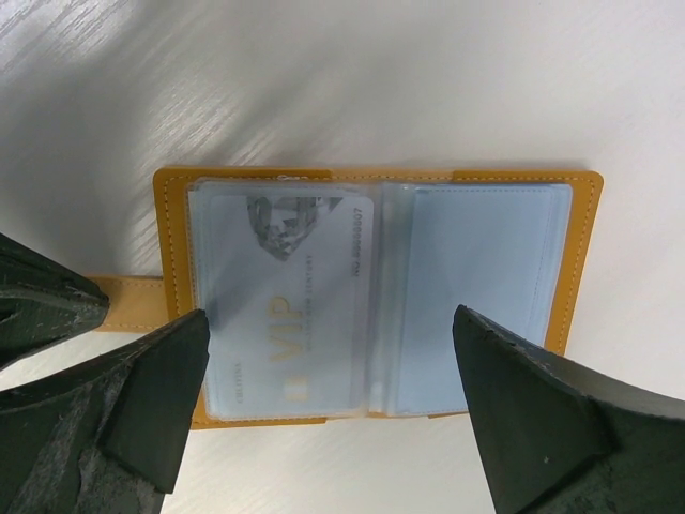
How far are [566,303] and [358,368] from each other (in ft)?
0.30

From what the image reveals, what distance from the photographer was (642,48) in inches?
5.74

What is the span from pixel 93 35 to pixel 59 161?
1.58 inches

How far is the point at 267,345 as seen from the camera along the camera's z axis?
0.513ft

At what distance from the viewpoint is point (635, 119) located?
0.15 m

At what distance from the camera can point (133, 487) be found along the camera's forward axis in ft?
0.30

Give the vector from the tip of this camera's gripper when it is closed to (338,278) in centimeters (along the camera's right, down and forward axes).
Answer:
(0.2, -1.4, 0.3)

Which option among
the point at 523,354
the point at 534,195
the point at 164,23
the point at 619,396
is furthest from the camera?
the point at 534,195

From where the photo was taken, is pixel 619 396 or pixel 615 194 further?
pixel 615 194

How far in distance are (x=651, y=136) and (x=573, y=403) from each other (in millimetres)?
132

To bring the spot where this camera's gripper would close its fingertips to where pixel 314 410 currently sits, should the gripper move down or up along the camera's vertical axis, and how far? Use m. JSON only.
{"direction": "down", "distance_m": 0.040}

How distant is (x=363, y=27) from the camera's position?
133 millimetres

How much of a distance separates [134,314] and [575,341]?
0.18 metres

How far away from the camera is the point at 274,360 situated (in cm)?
15.9

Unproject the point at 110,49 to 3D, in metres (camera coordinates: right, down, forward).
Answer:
(-0.070, -0.064, 0.126)

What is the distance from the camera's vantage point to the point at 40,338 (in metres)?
0.12

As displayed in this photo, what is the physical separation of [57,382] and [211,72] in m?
0.10

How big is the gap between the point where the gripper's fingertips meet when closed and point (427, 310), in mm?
39

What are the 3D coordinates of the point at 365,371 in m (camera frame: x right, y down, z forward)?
(0.009, 0.043, 0.165)

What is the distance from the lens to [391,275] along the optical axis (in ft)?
0.51

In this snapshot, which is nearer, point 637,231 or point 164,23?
point 164,23

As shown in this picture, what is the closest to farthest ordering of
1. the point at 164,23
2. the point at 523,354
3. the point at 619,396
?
1. the point at 619,396
2. the point at 523,354
3. the point at 164,23

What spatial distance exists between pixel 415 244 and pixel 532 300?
0.190 feet

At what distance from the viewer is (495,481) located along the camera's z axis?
0.366ft

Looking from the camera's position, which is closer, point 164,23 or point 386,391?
point 164,23

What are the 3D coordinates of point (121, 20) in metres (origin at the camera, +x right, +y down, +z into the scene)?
(-0.066, -0.072, 0.124)

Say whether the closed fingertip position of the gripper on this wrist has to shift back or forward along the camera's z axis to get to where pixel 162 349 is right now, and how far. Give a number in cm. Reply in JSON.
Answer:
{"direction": "back", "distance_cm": 4.2}
